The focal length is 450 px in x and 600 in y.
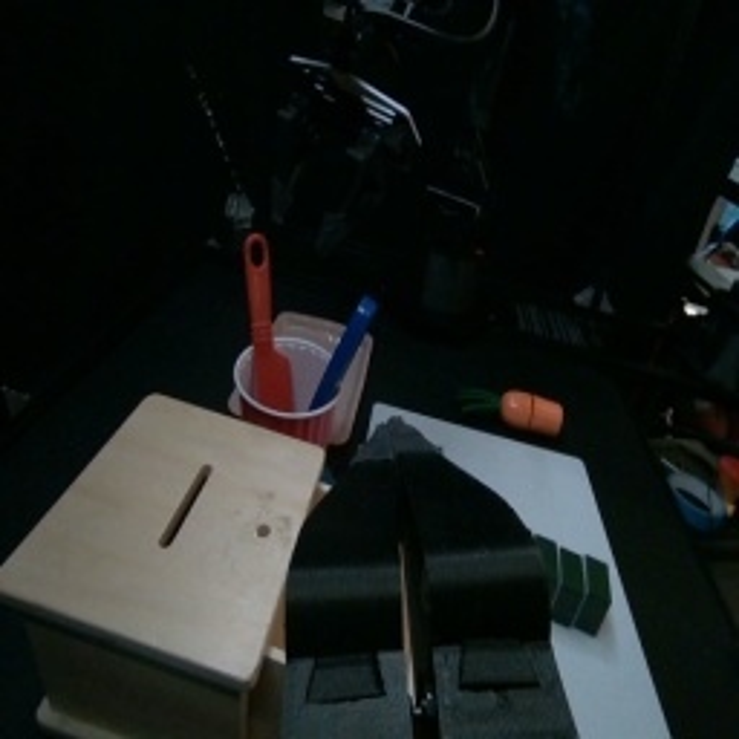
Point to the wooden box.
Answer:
[174, 535]

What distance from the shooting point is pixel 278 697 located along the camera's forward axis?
0.806ft

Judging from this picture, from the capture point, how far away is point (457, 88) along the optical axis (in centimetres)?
92.5

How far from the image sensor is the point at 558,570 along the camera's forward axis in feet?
1.222

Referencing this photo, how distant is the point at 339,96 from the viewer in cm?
38.5

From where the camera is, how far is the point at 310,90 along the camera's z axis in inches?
15.24
